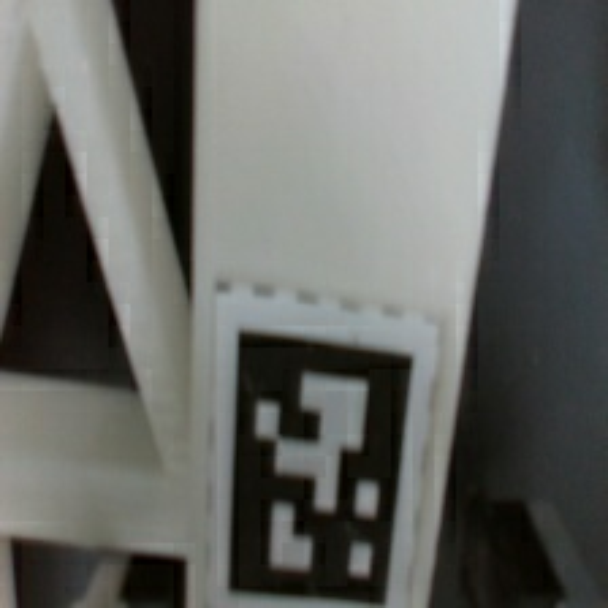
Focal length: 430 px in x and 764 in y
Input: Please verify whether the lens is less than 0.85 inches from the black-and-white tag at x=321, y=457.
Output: no
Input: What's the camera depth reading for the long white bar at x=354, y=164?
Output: It's 1.8 inches away.
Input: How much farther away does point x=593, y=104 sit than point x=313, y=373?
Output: 1.0 inches farther.
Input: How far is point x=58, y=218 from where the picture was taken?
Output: Somewhere near 2.9 inches.
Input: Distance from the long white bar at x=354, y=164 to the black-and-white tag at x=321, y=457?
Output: Around 0.8 inches.
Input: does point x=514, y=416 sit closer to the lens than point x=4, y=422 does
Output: no
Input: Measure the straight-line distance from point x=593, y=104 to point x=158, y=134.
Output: Straight line: 2.9 inches.
